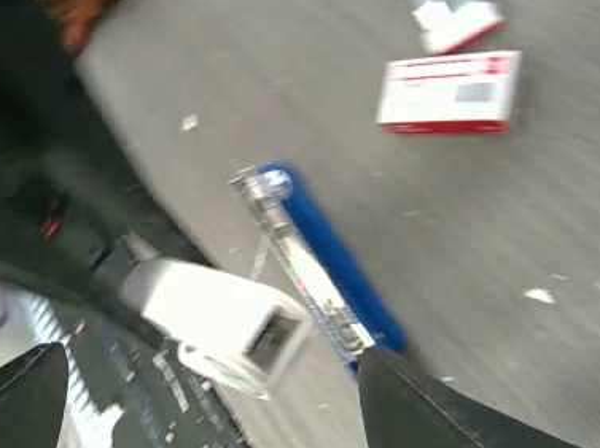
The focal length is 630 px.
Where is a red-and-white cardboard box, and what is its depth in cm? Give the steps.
Position in the image: (440, 94)
Opposite edges: (382, 92), (514, 92)
Apparent size = 514 - 382 = 132 px
Physical size ≈ 7.2 cm
Distance from the camera = focal length · physical size / apparent size = 630 · 7.2 / 132 = 34.4 cm
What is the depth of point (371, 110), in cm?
38.3
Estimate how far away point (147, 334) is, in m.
0.203
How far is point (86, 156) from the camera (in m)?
0.177
